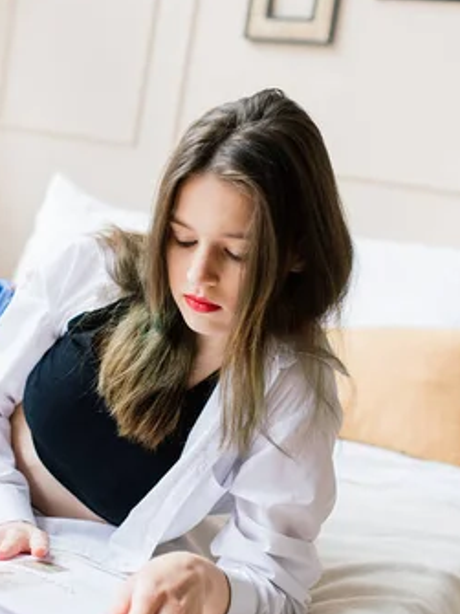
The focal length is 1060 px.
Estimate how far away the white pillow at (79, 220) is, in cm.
275.0
